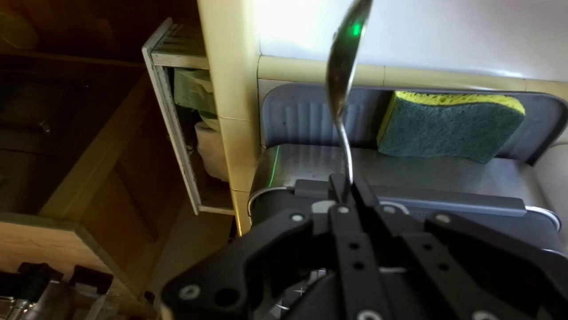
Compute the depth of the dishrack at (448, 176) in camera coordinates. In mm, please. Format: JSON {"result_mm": 327}
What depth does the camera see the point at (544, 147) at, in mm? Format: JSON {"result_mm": 337}
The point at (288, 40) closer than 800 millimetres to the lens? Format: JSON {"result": true}
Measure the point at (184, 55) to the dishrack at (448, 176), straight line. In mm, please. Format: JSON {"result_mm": 392}
